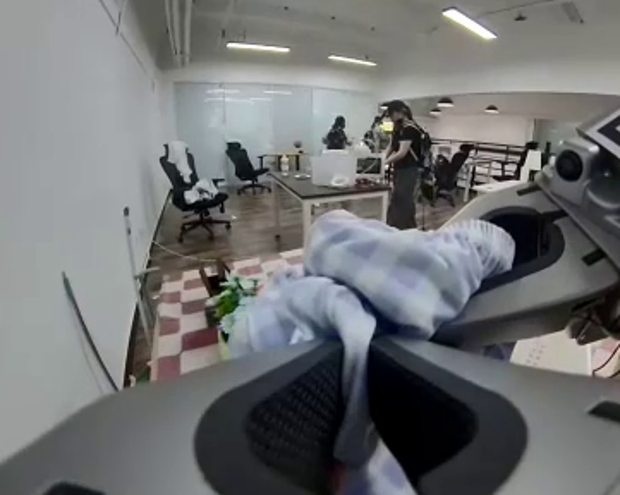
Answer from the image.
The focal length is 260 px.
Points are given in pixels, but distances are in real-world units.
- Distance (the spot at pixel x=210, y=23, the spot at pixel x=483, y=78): 5.46 m
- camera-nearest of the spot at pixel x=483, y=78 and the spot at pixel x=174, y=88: the spot at pixel x=483, y=78
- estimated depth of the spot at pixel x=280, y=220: 3.60 m
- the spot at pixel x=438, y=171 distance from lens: 3.68 m
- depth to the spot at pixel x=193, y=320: 0.67 m
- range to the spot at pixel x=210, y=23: 3.86 m
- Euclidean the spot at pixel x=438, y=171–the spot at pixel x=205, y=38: 5.20 m
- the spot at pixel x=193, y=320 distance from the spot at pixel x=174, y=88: 5.55 m
